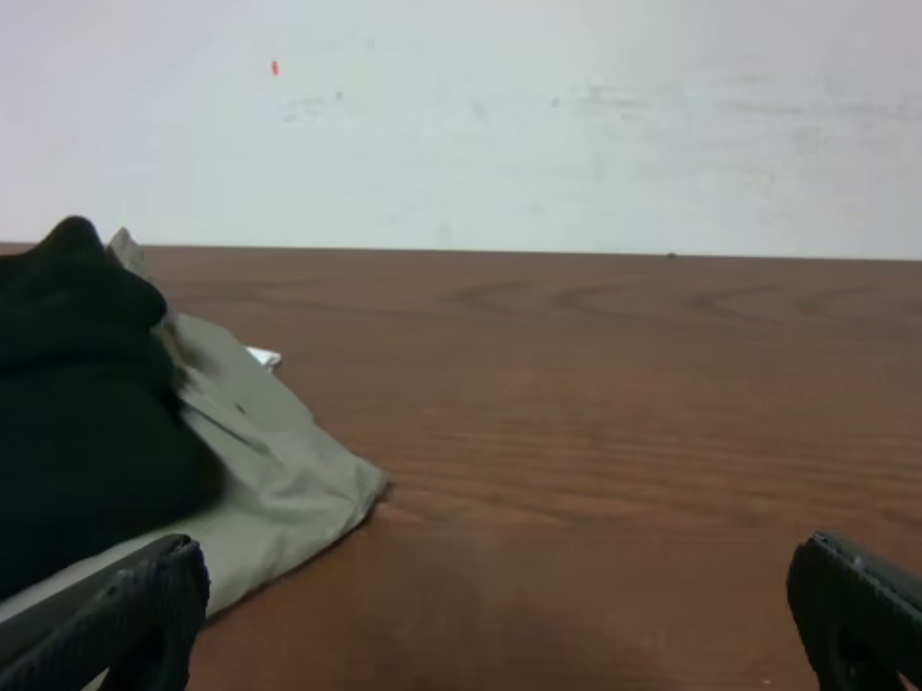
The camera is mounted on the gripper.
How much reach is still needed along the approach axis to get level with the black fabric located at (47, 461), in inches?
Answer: 4.9 in.
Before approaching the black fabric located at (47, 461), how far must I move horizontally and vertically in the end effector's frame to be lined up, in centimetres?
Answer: 17.6 cm to the left and 7.4 cm down.
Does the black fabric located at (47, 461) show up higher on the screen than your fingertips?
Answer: Yes.
